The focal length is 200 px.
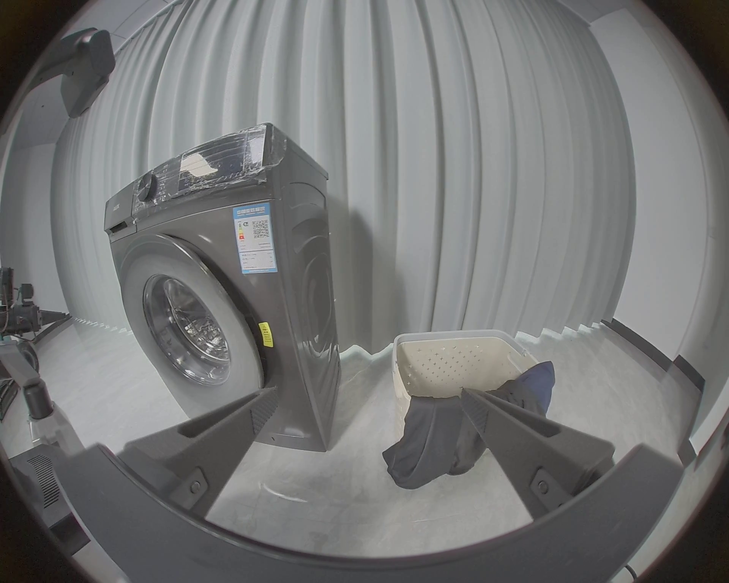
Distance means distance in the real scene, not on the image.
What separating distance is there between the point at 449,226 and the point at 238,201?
811mm

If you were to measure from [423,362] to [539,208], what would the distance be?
912 millimetres

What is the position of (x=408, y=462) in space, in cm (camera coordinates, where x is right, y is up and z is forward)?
(9.7, -38.2, 34.9)

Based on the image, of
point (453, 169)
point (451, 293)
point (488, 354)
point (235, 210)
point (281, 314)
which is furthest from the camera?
point (451, 293)

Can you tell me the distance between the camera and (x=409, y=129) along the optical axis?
673 millimetres

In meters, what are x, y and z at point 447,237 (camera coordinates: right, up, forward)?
(0.373, 0.243, 0.836)

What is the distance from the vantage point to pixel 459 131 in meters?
0.641

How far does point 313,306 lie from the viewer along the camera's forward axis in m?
0.469

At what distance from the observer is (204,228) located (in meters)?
0.274

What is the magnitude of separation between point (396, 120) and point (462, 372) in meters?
1.030

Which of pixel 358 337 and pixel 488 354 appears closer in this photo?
pixel 488 354

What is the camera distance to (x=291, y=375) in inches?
15.01

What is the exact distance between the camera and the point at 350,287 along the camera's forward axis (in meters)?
0.933

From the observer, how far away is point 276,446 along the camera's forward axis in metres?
0.528

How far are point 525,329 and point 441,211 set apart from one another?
920 millimetres

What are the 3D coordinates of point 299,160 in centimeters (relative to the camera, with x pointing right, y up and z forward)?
(-13.1, 26.2, 34.2)

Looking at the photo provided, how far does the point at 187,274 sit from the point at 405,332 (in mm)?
925

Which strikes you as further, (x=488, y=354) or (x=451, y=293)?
(x=451, y=293)

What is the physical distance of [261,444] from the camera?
52.6cm

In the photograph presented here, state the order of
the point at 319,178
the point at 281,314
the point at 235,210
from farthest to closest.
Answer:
the point at 319,178 → the point at 281,314 → the point at 235,210

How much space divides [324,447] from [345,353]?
0.535m

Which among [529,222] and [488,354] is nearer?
[488,354]

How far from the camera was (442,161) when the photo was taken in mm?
701
